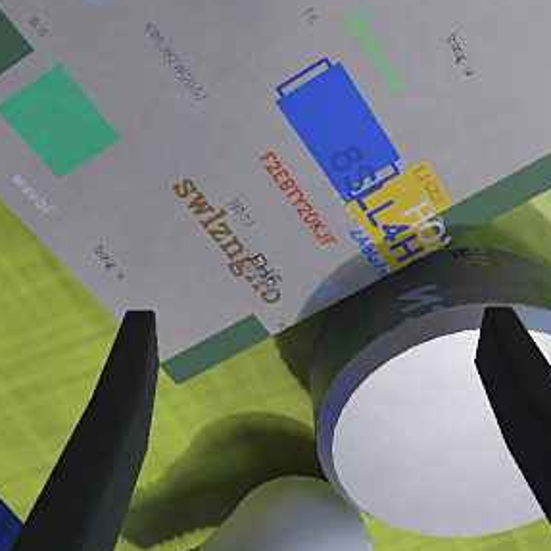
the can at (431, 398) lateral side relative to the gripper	right
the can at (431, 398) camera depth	20 cm
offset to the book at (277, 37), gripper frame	0 cm left, 2 cm up, 8 cm forward
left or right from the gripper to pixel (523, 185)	right
